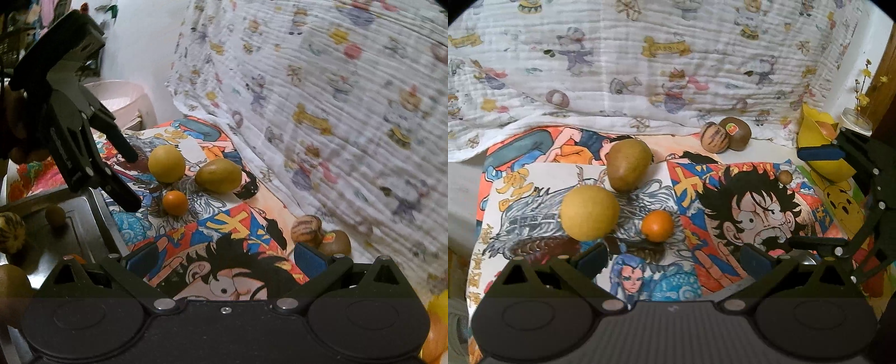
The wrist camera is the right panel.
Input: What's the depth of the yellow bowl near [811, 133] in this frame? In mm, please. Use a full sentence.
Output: From the lens, the yellow bowl near [811, 133] is about 356 mm away.
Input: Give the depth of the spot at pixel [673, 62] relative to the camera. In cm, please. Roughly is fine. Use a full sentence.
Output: In camera coordinates, the spot at pixel [673, 62] has a depth of 25 cm.
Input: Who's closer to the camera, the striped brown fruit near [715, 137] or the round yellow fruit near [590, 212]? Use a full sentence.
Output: Of the striped brown fruit near [715, 137] and the round yellow fruit near [590, 212], the one in front from the camera's view is the round yellow fruit.
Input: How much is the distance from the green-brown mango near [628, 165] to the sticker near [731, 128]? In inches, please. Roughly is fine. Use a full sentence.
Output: The Euclidean distance from the green-brown mango near [628, 165] to the sticker near [731, 128] measures 8 in.
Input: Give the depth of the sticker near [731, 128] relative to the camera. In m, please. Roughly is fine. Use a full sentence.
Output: The camera is separated from the sticker near [731, 128] by 0.34 m.
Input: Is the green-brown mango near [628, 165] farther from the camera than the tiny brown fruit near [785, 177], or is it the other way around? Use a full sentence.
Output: Looking at the green-brown mango near [628, 165] and the tiny brown fruit near [785, 177], the one further back is the tiny brown fruit.
